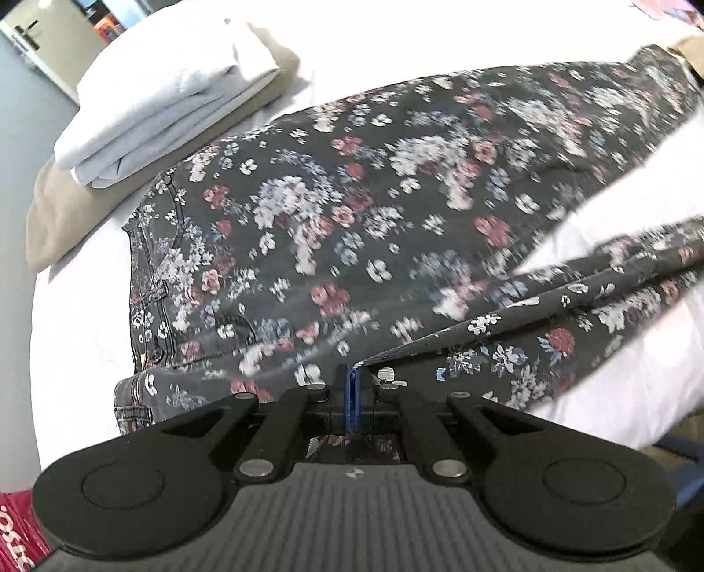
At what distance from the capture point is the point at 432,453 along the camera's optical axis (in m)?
0.065

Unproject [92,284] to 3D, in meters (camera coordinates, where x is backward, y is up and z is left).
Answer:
(-0.317, 0.014, 0.332)

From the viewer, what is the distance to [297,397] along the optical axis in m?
0.099

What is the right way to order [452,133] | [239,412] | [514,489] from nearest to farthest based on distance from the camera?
[514,489] < [239,412] < [452,133]

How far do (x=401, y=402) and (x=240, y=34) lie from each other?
1.208 ft

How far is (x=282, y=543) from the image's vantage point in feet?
0.135

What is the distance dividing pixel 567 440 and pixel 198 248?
0.985 ft

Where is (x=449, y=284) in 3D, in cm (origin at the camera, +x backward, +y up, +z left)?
(-22.9, 0.8, -6.8)

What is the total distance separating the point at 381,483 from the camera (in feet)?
0.187

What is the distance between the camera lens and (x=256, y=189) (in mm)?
275

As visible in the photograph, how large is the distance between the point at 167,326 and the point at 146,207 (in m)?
0.141

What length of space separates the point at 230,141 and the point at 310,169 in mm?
100

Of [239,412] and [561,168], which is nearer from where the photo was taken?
[239,412]

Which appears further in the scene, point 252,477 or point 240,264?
point 240,264

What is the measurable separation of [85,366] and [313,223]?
1.056 feet

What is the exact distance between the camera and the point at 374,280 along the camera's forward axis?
242 mm

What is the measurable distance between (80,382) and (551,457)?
0.445 m

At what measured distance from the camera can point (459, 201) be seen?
247 millimetres

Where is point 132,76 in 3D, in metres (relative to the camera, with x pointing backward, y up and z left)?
(-0.223, 0.229, 0.232)

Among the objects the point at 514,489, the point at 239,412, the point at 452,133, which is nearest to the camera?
the point at 514,489

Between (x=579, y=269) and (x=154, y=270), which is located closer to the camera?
(x=579, y=269)

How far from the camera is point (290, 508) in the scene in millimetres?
49

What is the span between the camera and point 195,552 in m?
0.036
